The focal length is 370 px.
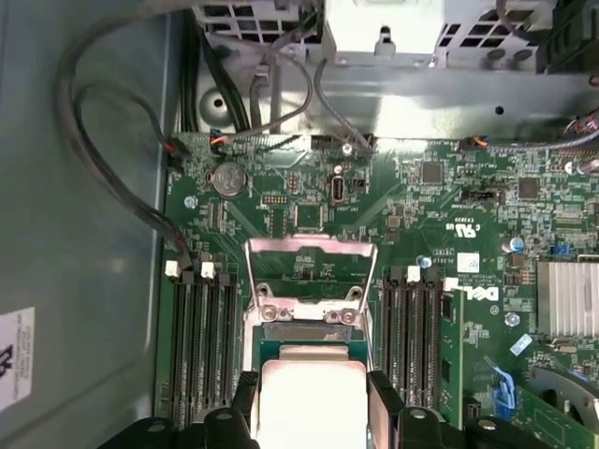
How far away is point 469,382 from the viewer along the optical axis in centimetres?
21.6

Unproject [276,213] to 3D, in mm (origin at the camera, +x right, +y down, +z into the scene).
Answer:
(-14, -9, 226)

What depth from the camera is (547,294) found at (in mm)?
208

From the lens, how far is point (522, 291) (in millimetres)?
218

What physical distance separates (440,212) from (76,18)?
0.202 m

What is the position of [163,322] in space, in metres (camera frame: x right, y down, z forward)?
(-0.082, 0.056, 0.221)

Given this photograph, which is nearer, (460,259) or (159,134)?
(159,134)

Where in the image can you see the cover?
(311, 243)

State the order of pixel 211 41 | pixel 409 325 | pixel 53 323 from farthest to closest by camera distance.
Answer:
pixel 211 41, pixel 409 325, pixel 53 323

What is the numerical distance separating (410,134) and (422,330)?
0.124 meters

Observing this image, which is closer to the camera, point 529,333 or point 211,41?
point 529,333

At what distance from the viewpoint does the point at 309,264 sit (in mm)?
223

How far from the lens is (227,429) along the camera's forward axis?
9.6 centimetres

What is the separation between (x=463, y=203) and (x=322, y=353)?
0.435ft

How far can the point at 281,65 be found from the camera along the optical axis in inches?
9.68

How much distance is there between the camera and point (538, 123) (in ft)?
0.781

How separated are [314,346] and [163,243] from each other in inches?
4.89

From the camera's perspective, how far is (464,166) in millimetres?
224
